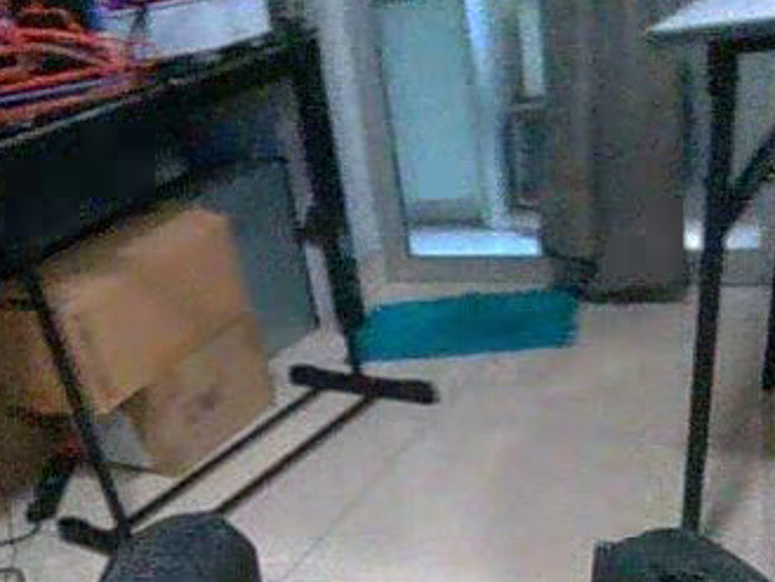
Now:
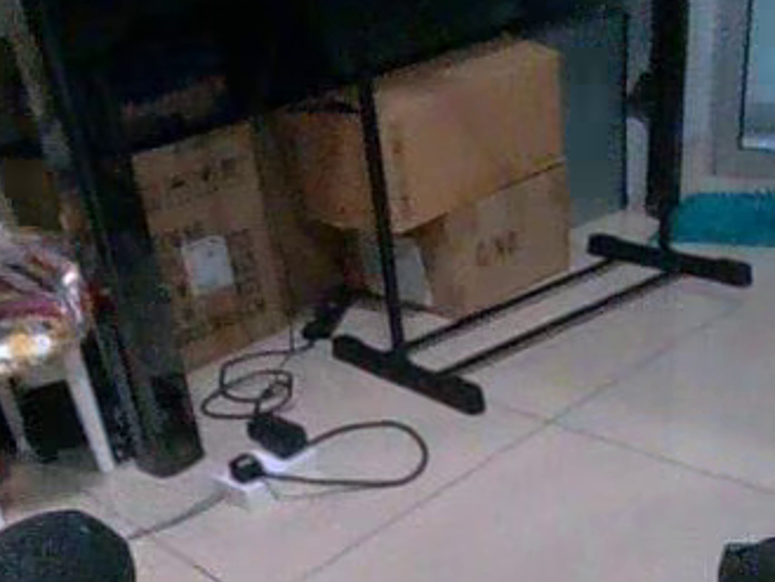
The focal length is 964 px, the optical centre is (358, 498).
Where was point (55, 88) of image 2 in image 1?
out of view
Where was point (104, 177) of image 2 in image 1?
out of view
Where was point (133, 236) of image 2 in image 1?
out of view
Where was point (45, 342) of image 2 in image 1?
out of view
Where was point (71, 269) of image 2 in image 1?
out of view
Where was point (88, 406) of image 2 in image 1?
out of view
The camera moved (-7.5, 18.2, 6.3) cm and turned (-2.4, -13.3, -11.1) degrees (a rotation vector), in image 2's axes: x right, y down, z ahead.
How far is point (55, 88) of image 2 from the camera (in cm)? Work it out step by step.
Match in image 1: out of view, so can't triangulate
Depth by eye ≈ 115.1 cm
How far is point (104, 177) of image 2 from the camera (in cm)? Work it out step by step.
Match in image 1: out of view, so can't triangulate
Depth by eye ≈ 121.8 cm
